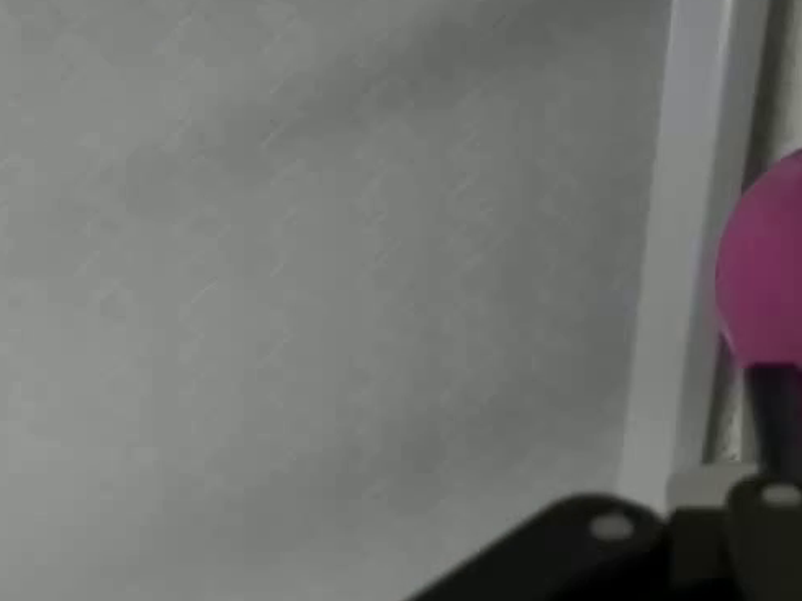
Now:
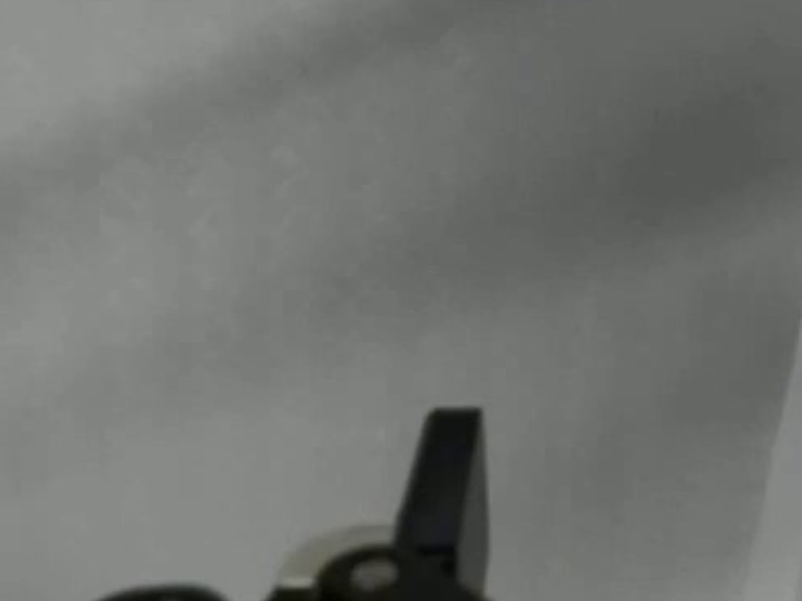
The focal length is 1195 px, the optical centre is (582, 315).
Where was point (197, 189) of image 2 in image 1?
out of view
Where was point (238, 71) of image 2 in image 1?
out of view
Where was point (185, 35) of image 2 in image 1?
out of view
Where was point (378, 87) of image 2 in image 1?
[85, 60]
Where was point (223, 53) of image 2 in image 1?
out of view
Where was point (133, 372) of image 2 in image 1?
out of view
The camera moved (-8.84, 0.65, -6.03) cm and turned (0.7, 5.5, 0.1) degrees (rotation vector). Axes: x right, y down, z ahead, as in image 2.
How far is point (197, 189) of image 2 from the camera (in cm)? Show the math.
Same point in image 1: out of view, so can't triangulate
Depth by eye ≈ 33.4 cm
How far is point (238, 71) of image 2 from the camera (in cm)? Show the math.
Same point in image 1: out of view, so can't triangulate
Depth by eye ≈ 32.3 cm
